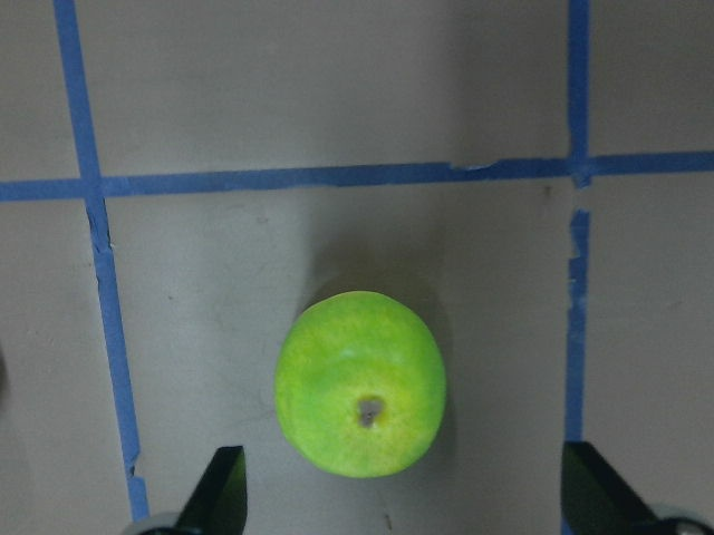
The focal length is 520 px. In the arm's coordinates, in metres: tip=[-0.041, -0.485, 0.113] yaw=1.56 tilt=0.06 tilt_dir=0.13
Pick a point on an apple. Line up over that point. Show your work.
Apple: at (360, 376)
Spot straight below the gripper: (391, 397)
Error right in the picture ≈ -0.012 m
Error up in the picture ≈ 0.009 m
Picture right, in the arm's axes = (cos(yaw), sin(yaw)) = (cos(1.56), sin(1.56)) = (0.011, 1.000)
Picture up, in the arm's axes = (-sin(yaw), cos(yaw)) = (-1.000, 0.011)
Move = error right · picture right + error up · picture up = -0.012 · (0.011, 1.000) + 0.009 · (-1.000, 0.011) = (-0.009, -0.012) m
Target = tip + move = (-0.041, -0.485) + (-0.009, -0.012) = (-0.050, -0.497) m
Length of the move = √((-0.009)² + (-0.012)²) = 0.015 m
Lined up already (within 0.02 m)? 0.015 < 0.02, so yes
